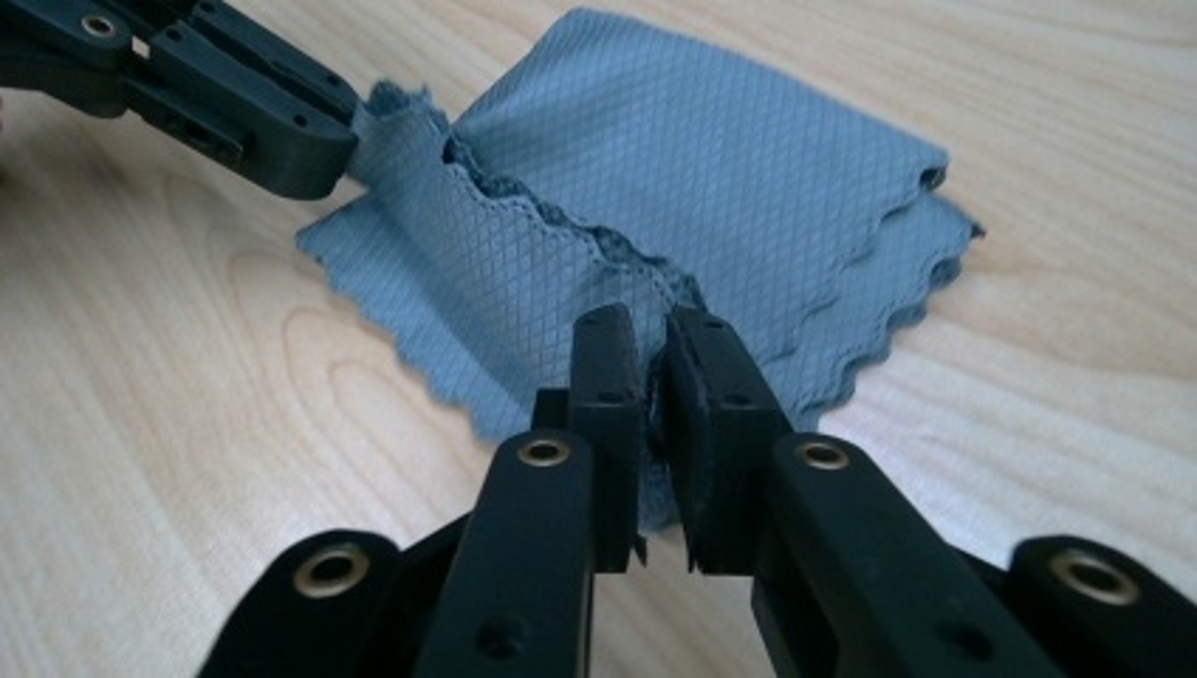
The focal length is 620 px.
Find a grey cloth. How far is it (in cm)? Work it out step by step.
Position in the image: (653, 179)
Edge pixels: (357, 123), (862, 363)
Apparent size = sqrt((862 - 357)^2 + (363 - 123)^2) = 559 px
Physical size: about 12.5 cm
Depth = focal length * physical size / apparent size = 620 * 12.5 / 559 = 13.9 cm
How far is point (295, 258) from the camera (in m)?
0.166
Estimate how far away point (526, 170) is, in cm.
15.4
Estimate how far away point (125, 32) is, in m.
0.118
